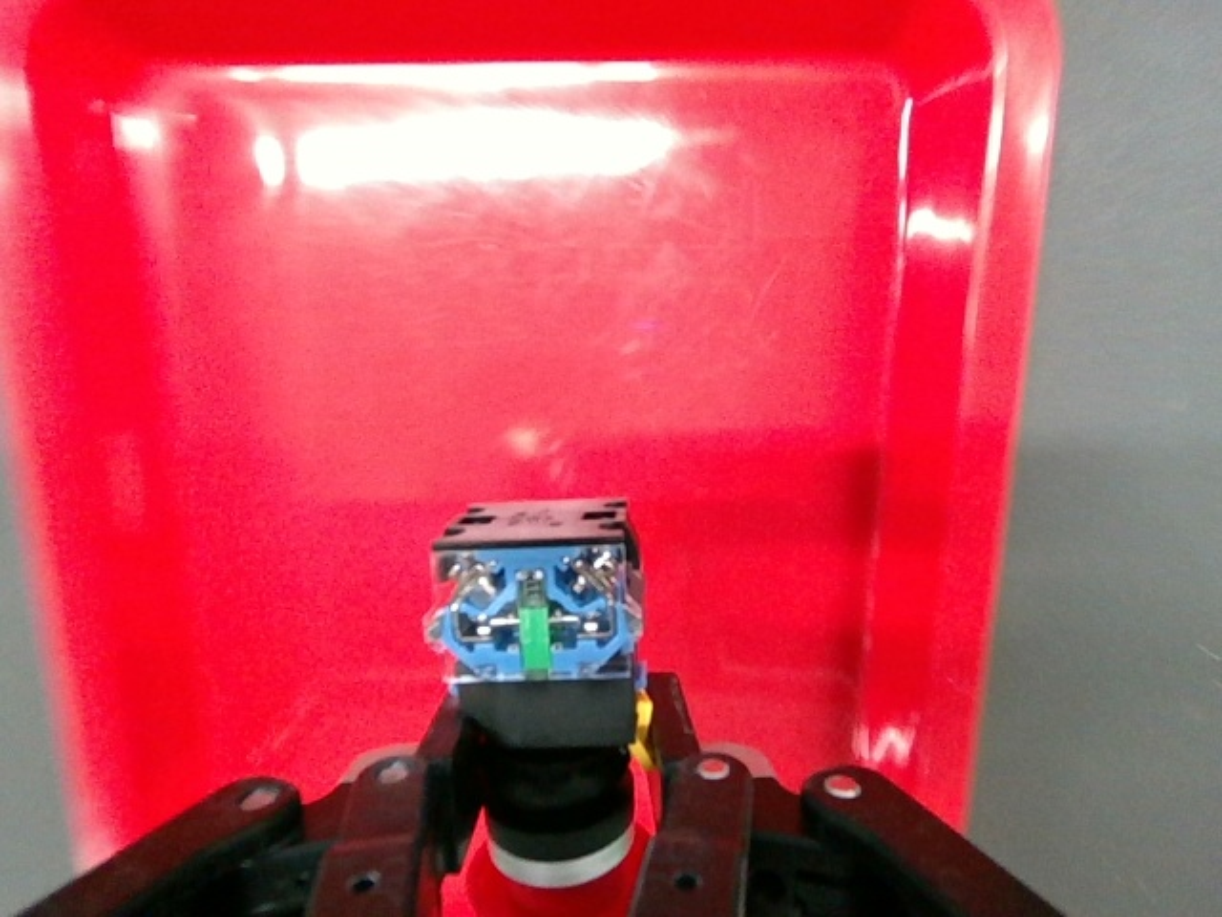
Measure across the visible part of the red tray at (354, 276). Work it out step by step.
True size ≈ 26.8 cm
Edges: (16, 430), (1014, 430)
Size in pixels = 1014 − 16 = 998 px
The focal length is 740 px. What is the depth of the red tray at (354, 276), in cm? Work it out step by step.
Distance = focal length × true size / size in pixels = 740 × 26.8 / 998 = 19.9 cm
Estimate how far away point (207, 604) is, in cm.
23.8
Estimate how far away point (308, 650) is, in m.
0.240
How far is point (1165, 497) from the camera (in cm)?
21.6
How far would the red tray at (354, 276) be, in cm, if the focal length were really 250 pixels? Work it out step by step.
Distance = focal length × true size / size in pixels = 250 × 26.8 / 998 = 6.7 cm
